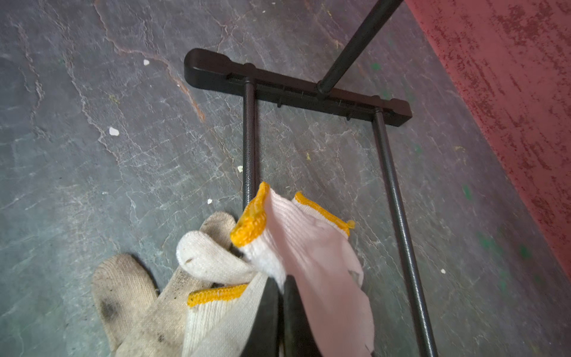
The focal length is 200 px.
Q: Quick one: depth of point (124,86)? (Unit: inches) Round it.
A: Around 8 in.
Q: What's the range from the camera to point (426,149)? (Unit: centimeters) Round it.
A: Around 33 cm.
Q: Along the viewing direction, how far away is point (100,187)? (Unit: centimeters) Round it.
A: That's 16 cm.
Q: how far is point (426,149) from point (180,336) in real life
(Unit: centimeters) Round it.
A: Roughly 39 cm in a straight line.
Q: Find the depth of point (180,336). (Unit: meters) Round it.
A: About 0.14 m.
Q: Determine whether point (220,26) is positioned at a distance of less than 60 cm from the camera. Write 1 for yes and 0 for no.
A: 1
